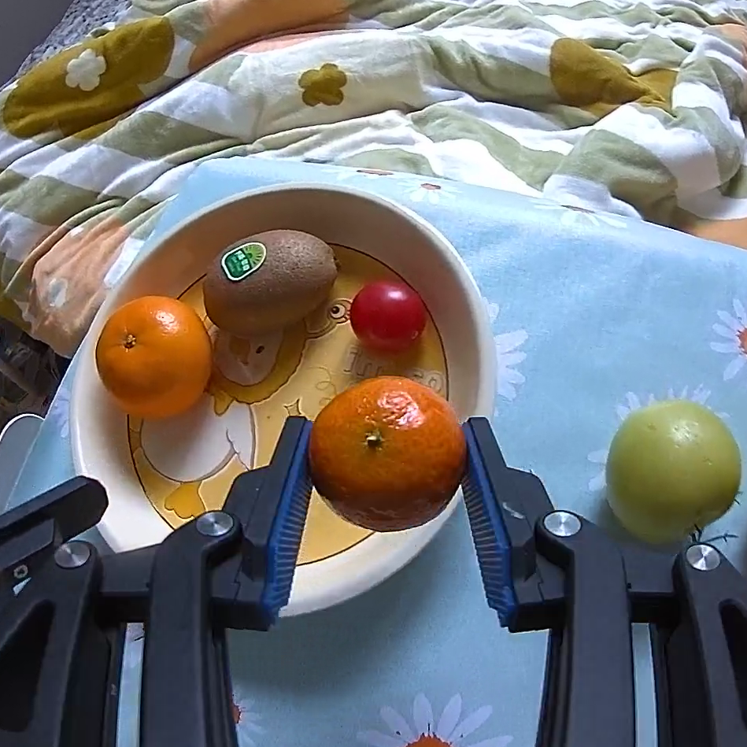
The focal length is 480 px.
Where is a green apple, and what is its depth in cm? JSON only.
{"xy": [672, 471], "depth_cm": 13.4}
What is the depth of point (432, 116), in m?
0.56
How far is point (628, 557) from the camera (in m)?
0.07
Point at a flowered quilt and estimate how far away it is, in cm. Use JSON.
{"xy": [493, 48], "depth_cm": 55.4}
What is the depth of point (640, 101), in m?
0.48
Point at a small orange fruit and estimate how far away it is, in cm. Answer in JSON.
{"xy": [152, 354], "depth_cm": 18.9}
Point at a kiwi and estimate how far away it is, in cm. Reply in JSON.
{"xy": [270, 279], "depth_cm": 20.7}
